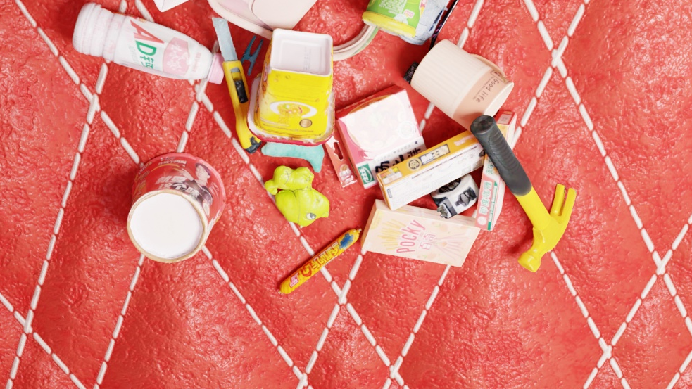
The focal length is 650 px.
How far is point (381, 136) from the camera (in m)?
0.879
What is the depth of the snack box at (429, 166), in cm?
89.2
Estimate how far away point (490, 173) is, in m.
0.895
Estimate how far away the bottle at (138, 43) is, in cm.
85.4
